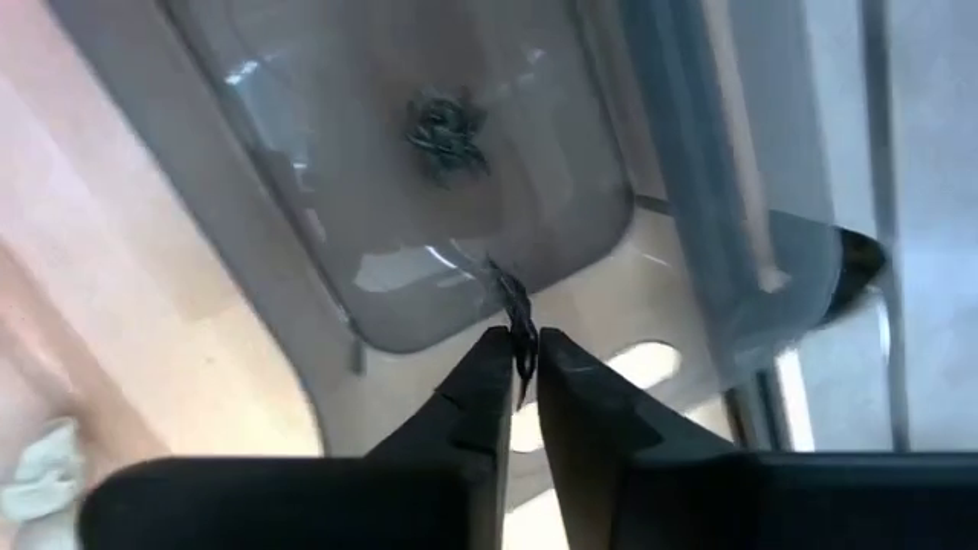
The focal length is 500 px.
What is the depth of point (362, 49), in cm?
15.9
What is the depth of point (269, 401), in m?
0.185
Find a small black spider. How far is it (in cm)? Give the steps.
Location: (446, 119)
Endpoints: (443, 94), (448, 173)
Span in pixels = √((448 - 443)² + (173 - 94)²) = 79 px
Actual span ≈ 2.7 cm
Distance = focal length × actual span / span in pixels = 500 × 2.7 / 79 = 17.1 cm
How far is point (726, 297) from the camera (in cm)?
19.8
